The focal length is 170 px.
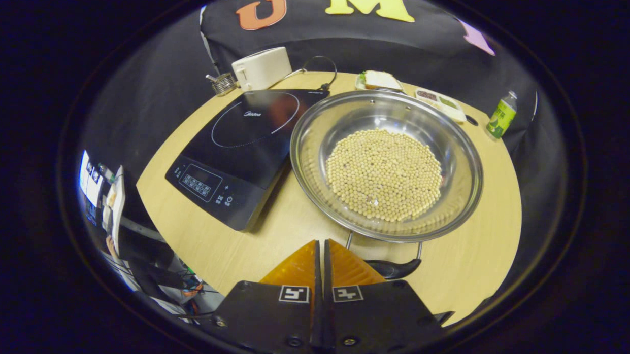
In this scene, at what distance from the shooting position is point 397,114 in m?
0.266

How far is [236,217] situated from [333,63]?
0.637 meters

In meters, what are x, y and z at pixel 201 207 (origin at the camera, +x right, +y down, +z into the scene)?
(-0.163, 0.048, 0.189)

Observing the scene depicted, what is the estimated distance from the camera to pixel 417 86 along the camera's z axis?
0.432 m

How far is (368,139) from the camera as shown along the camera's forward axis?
0.272 m

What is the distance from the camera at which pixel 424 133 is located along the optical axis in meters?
0.251

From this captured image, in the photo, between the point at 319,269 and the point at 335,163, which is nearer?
the point at 319,269

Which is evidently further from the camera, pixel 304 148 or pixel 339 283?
pixel 304 148

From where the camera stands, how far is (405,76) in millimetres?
493

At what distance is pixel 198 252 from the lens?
0.200 m

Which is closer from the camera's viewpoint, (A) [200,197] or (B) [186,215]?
(A) [200,197]

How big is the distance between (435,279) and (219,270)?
1.076 ft

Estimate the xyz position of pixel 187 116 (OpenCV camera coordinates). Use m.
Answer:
(-0.703, -0.378, 0.628)

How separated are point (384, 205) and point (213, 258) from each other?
28.0 cm

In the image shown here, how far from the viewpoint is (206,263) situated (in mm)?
190

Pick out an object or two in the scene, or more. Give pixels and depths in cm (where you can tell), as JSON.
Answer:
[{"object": "bench", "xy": [465, 266]}, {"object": "handle", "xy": [395, 269], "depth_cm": 12.7}, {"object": "cooktop", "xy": [242, 149], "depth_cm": 24.3}]

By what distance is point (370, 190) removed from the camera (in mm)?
222

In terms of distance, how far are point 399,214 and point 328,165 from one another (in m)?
0.132
